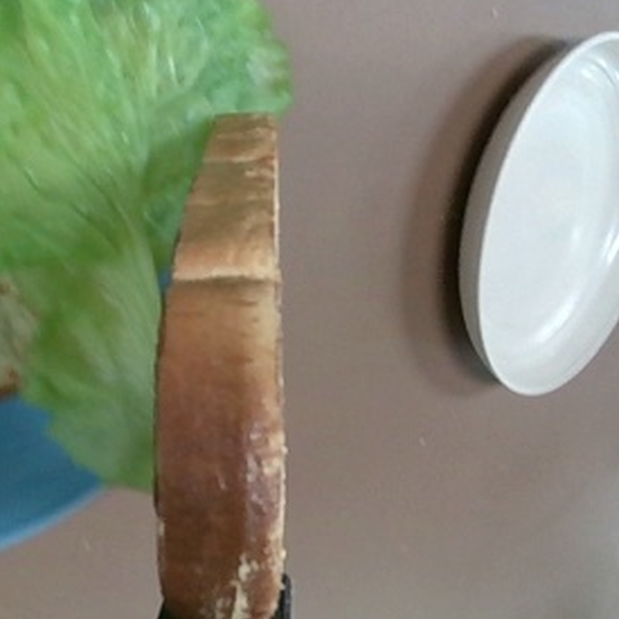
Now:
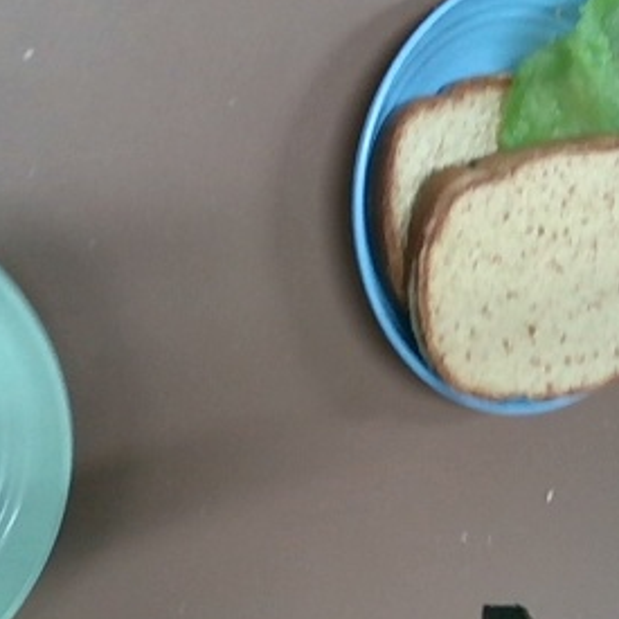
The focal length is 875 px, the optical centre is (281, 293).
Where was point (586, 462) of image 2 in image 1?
[50, 600]
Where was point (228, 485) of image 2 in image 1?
out of view
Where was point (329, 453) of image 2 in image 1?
out of view
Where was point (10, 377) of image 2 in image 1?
out of view
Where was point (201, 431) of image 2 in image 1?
out of view
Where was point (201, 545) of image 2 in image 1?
out of view
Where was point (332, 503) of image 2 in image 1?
out of view
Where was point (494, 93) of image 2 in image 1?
out of view
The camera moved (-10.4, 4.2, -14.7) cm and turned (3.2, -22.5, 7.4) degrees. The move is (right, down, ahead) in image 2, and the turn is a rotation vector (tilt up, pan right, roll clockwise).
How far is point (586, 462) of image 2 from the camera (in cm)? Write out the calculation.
Match in image 1: (50, 600)
Lens distortion: small
Corrected for the turn = (50, 600) rotated by (-3.2, 22.5, -7.4) degrees = (442, 656)
Disparity in y = 656 - 462 = 194 px
Pixels from centre = 656 - 293 = 363 px
Depth = (focal length × move down - pixels from centre × move ahead) / disparity = (875 × 4.2 - 363 × (-14.7)) / 194 = (3675 - (-5336.1)) / 194 = 9011.1 / 194 = 46.4 cm
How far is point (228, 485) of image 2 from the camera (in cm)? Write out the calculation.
Match in image 1: out of view, so can't triangulate
Depth ≈ 37.3 cm
